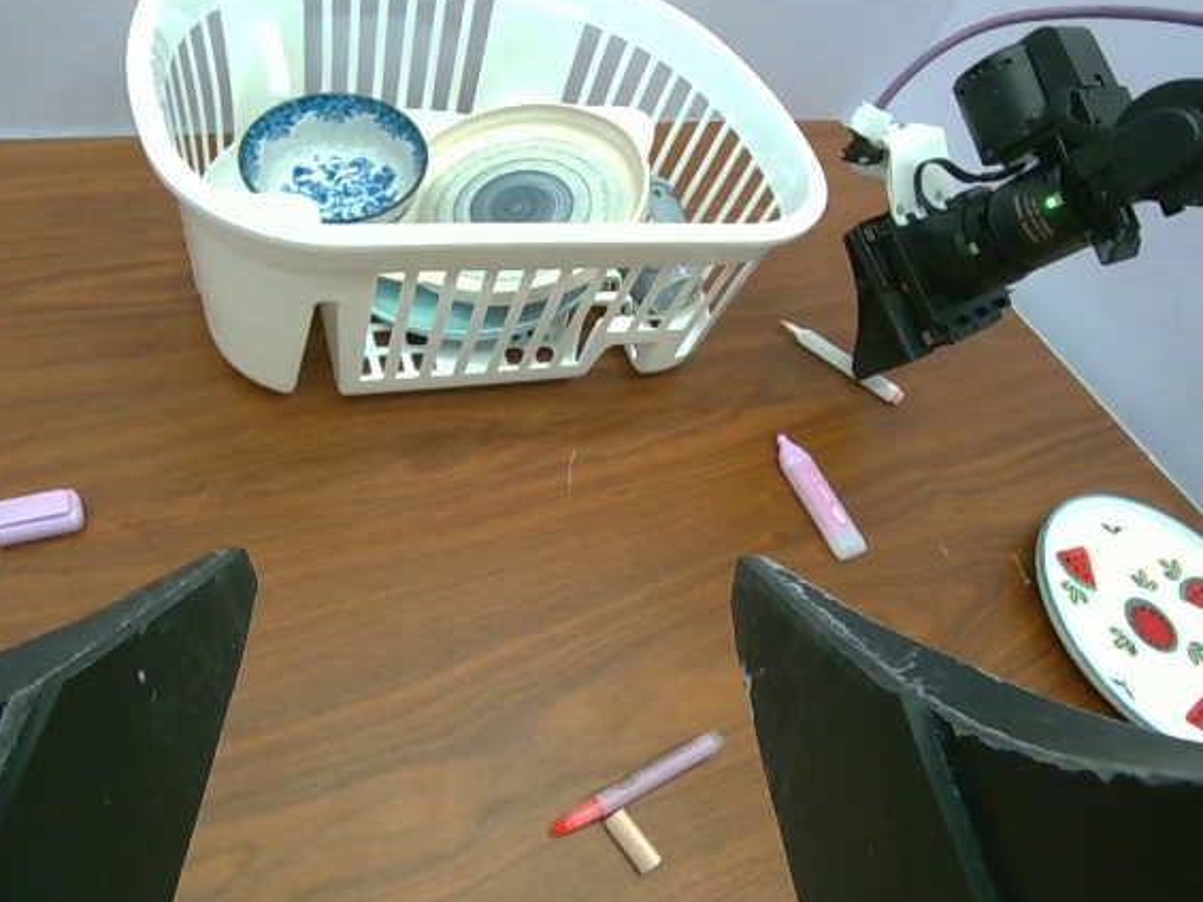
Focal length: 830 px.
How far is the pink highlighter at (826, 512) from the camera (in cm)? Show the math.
Real span ≈ 9.9 cm
Edges: (777, 435), (856, 557)
Span in the image = √((856 - 777)² + (557 - 435)²) = 145 px
Depth = focal length · real span / span in the image = 830 · 9.9 / 145 = 56.7 cm
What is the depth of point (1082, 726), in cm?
7.7
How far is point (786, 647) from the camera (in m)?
0.118
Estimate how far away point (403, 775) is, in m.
0.403
